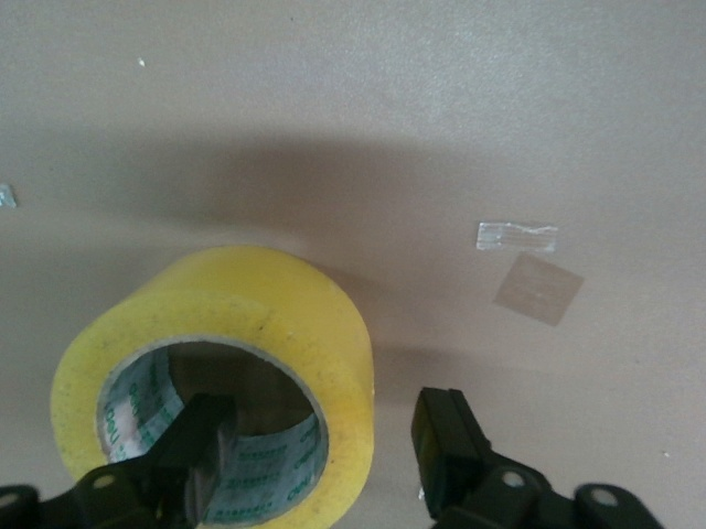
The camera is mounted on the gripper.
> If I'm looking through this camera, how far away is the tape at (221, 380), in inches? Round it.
7
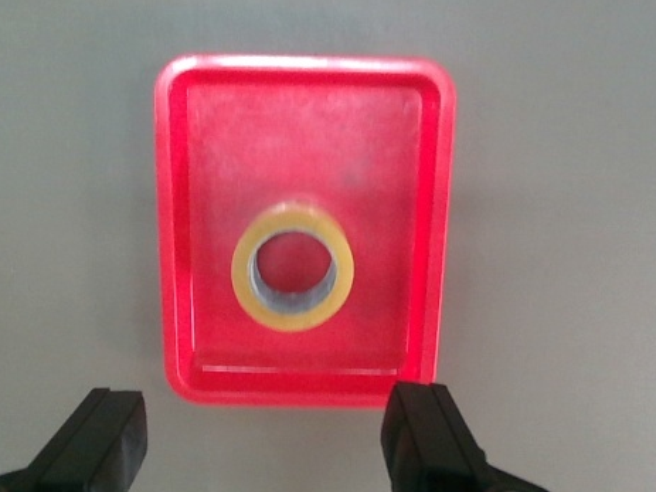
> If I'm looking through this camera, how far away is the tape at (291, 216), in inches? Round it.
19
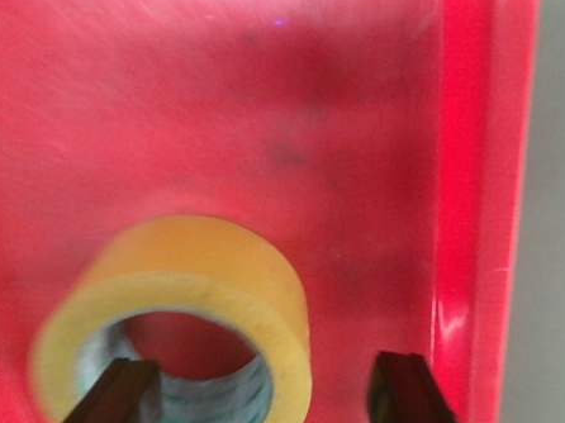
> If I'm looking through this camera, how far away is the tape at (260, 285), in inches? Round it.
8
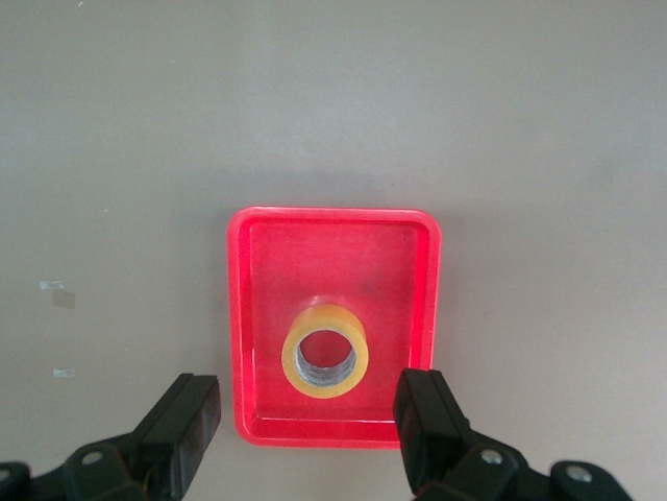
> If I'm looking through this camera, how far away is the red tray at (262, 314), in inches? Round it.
22
